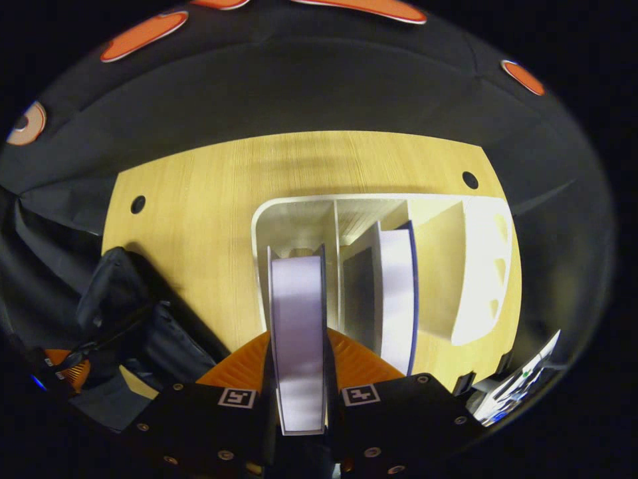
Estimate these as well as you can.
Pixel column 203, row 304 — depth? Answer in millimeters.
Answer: About 350 millimeters
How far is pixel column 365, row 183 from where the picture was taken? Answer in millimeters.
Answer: About 412 millimeters
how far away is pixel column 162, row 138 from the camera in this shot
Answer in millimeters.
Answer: About 310 millimeters
